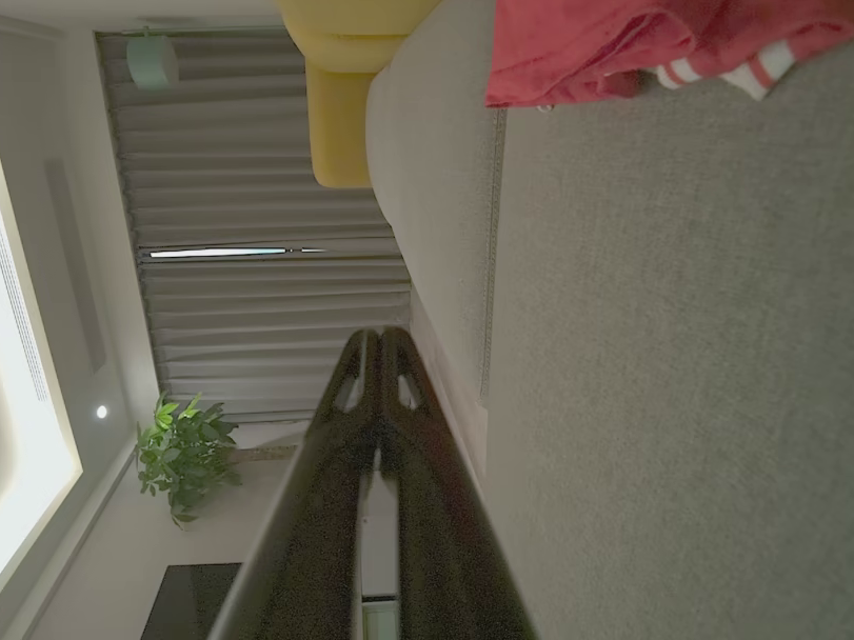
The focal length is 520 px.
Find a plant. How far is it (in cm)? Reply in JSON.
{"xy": [184, 448], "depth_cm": 327.8}
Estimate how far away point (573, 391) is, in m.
0.254
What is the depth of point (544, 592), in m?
0.299
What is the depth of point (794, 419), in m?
0.132
